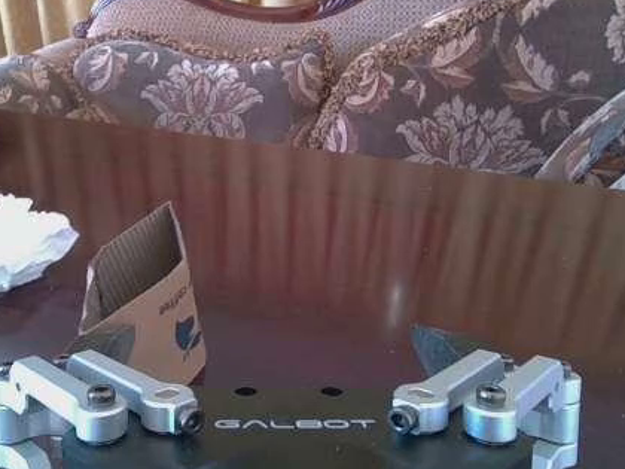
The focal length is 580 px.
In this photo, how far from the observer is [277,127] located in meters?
1.430

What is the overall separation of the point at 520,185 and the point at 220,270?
0.753 ft

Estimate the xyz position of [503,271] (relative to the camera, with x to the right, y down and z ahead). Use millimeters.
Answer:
(106, 20, 341)

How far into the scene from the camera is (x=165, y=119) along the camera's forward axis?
56.98 inches

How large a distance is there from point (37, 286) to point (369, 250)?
19.0 centimetres

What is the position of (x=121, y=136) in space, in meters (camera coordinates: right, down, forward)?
(-0.164, -0.085, 0.483)

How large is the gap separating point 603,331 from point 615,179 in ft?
2.556

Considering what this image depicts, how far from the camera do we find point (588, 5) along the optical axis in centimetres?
117.9

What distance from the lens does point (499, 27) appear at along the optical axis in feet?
4.060

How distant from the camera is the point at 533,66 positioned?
4.043ft

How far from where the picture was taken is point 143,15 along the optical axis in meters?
1.582

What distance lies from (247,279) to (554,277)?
17.0 centimetres

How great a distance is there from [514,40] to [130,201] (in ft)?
3.514

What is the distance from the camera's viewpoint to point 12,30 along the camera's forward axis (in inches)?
91.41

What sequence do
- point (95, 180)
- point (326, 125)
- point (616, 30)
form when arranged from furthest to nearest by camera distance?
point (326, 125) → point (616, 30) → point (95, 180)

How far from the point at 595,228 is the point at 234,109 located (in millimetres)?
1144

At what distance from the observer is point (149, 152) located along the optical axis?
0.458m

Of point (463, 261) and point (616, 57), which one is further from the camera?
point (616, 57)

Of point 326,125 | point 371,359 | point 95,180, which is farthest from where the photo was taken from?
point 326,125

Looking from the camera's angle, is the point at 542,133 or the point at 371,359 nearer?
the point at 371,359

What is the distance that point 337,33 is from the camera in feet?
5.022

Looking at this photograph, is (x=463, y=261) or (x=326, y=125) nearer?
(x=463, y=261)

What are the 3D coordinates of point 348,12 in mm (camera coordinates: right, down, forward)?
(96, -589, 1532)
